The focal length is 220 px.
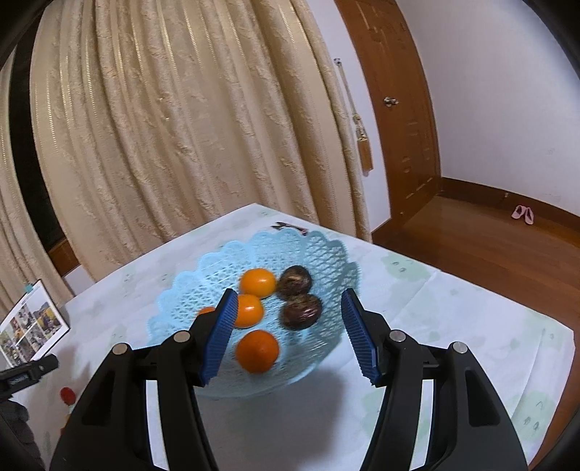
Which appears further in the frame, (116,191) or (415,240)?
(415,240)

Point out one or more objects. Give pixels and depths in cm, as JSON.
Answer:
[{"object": "basket", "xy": [254, 243], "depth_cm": 29.2}]

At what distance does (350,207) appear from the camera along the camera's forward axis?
38.64 inches

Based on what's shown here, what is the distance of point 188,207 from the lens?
738mm

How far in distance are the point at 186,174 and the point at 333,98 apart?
0.65 meters

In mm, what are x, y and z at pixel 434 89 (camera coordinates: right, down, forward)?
(1386, -1403, 1405)

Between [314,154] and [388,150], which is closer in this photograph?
[314,154]

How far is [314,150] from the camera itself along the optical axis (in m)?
0.84

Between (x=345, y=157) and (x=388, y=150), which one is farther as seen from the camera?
(x=388, y=150)

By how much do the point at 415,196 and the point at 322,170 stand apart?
118.3 cm

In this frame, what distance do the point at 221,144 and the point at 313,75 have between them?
1.530ft

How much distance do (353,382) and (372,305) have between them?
8.3 cm

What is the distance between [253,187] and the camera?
2.719 feet

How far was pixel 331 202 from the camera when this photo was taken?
931 millimetres

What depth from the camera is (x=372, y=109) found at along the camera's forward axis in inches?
44.58

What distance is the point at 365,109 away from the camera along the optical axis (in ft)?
3.60

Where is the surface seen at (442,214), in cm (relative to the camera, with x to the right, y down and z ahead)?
(135.5, -20.6, 161.1)

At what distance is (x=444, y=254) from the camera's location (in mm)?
1216
